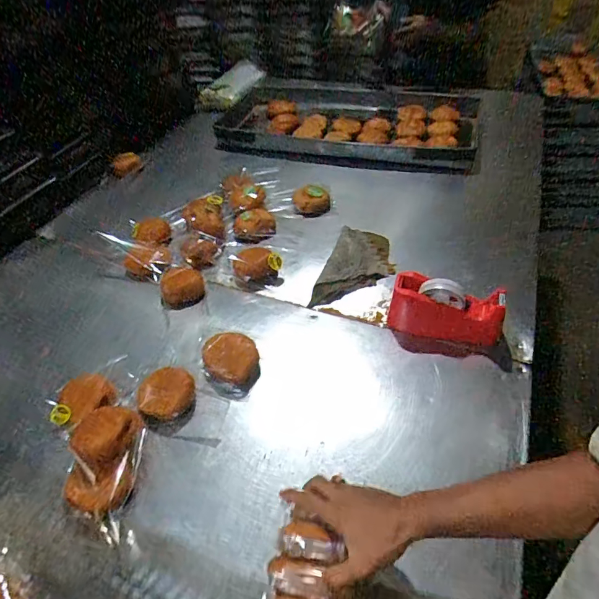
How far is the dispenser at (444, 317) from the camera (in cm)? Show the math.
Edge pixels: (391, 299), (503, 322)
Real span ≈ 21.4 cm
Span in pixels = sqrt((503 - 391)^2 + (322 - 299)^2) = 114 px
Focal length ≈ 420 px
Distance = focal length * real span / span in pixels = 420 * 21.4 / 114 = 78.8 cm
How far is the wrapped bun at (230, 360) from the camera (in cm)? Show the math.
Edge pixels: (202, 359), (259, 359)
Real span ≈ 10.6 cm
Span in pixels = 259 - 202 = 57 px
Distance = focal length * real span / span in pixels = 420 * 10.6 / 57 = 78.1 cm
